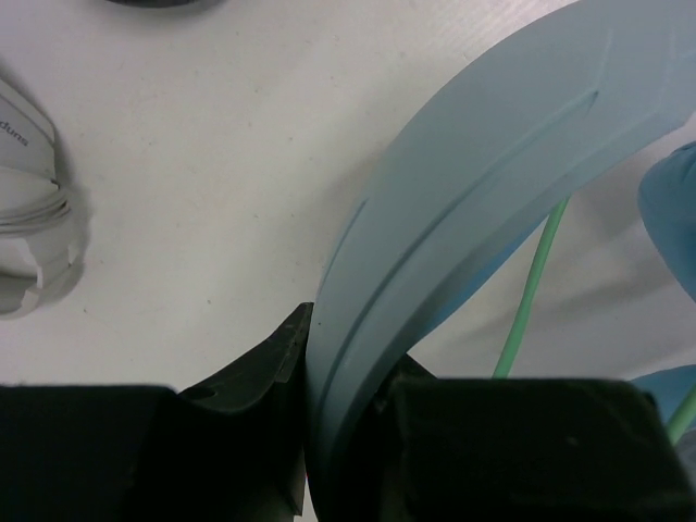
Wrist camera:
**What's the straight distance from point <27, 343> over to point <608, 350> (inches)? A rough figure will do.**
20 in

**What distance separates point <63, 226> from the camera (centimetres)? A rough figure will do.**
29 cm

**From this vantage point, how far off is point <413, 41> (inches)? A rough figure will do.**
9 in

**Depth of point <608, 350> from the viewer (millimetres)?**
285 mm

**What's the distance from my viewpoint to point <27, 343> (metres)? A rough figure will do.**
0.40 m

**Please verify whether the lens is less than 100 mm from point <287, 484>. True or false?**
true

